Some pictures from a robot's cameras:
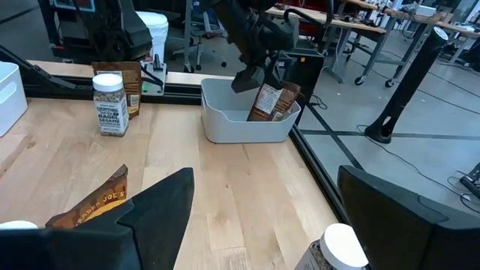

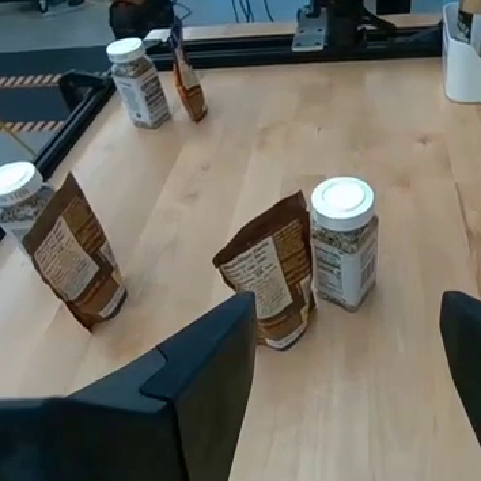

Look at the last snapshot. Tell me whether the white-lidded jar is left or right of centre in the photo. Right.
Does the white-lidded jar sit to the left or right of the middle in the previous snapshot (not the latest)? Left.
